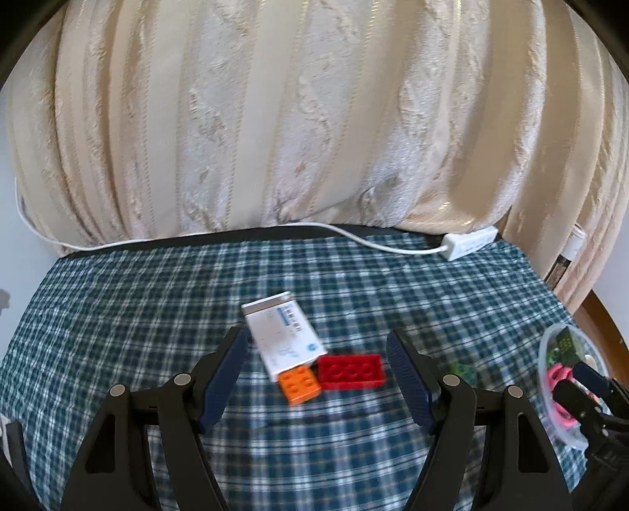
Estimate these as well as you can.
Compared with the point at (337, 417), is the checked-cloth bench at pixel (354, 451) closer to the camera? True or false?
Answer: true
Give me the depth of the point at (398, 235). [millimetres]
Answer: That's 454 millimetres.
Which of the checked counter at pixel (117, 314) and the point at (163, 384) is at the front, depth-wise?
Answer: It's the point at (163, 384).
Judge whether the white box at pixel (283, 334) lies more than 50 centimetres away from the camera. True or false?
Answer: false
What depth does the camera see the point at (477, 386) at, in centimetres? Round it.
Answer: Close to 21 centimetres.
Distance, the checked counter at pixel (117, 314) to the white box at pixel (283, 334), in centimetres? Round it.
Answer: Roughly 27 centimetres in a straight line.
